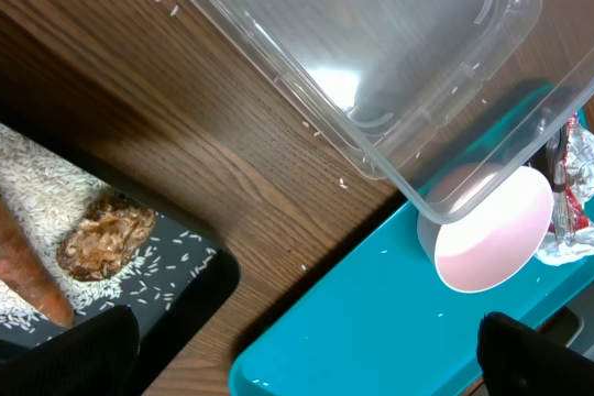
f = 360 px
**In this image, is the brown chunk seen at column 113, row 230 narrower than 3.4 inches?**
Yep.

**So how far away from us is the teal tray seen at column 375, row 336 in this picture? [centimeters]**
37.6 centimeters or so.

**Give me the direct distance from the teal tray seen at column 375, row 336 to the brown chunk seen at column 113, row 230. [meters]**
Best guess: 0.277 meters.

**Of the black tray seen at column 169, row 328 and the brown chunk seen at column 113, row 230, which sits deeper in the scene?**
Looks like the black tray.

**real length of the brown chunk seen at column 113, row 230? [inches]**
It comes to about 2.5 inches.

